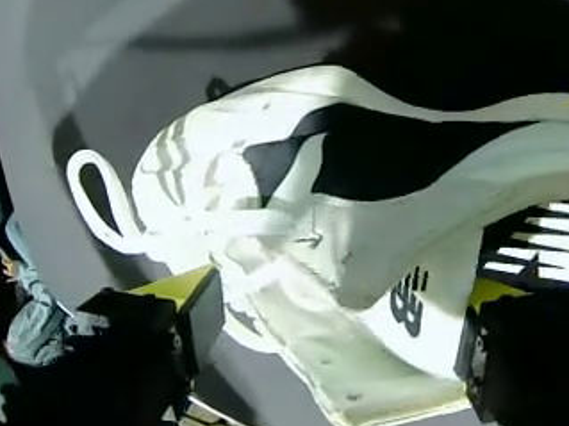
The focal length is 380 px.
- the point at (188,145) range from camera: 0.165 meters
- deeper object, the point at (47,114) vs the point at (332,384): the point at (47,114)
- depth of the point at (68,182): 0.402 meters
